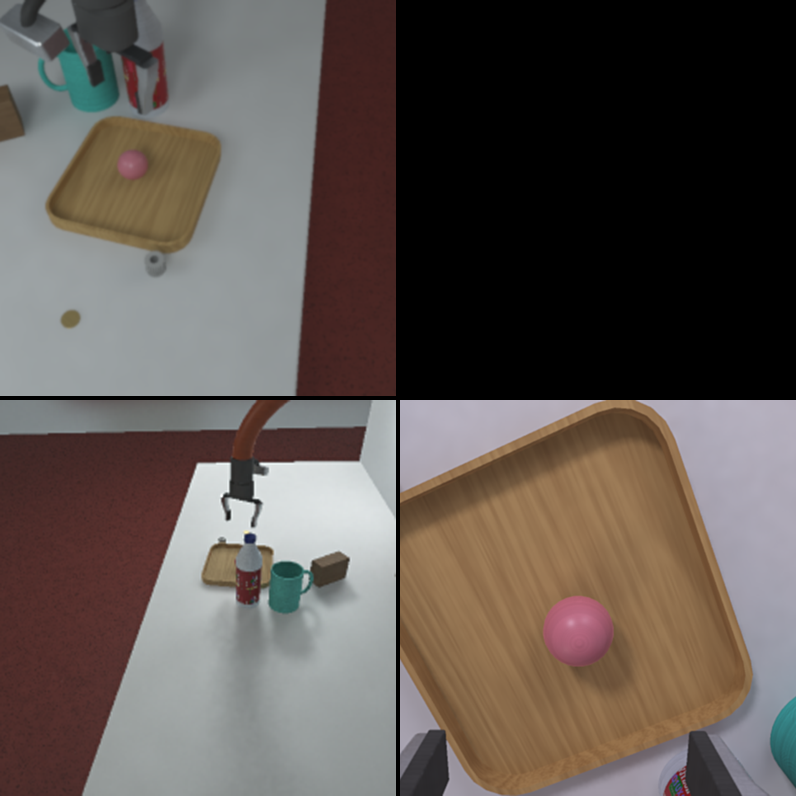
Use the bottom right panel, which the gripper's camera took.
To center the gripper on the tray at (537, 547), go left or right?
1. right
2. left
2
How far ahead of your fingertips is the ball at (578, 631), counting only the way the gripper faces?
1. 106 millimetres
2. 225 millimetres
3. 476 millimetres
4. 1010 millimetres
1
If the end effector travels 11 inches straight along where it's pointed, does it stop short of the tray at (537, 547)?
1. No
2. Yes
1
